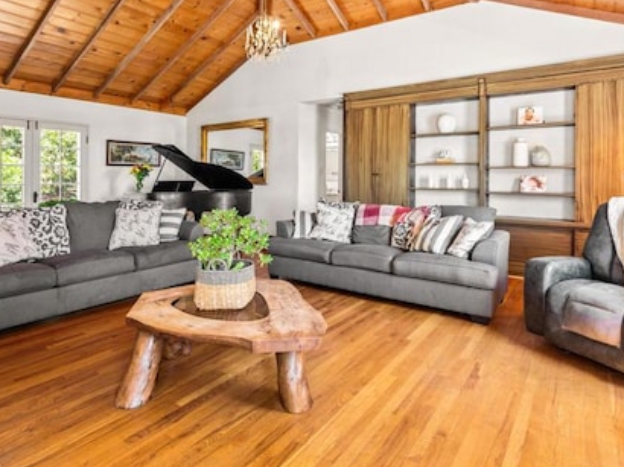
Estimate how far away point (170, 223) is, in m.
4.43
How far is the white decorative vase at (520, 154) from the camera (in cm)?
475.0
